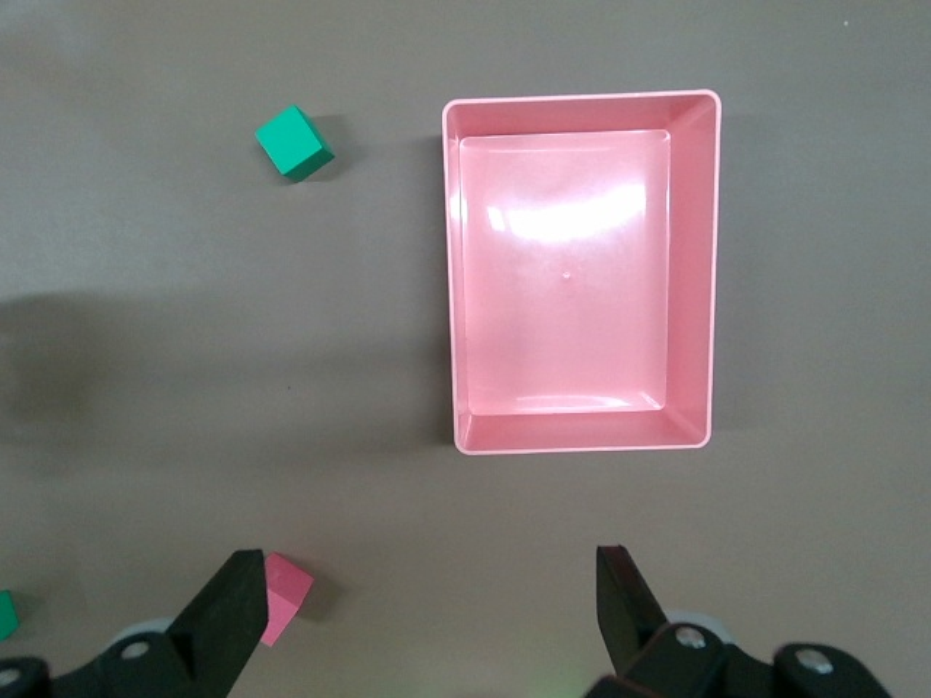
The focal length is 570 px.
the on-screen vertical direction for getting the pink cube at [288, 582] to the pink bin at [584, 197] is up
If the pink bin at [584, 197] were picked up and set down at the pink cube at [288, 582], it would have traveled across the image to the left.
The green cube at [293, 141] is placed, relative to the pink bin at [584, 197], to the left in this shot.
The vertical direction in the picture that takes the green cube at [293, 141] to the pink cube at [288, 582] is down.
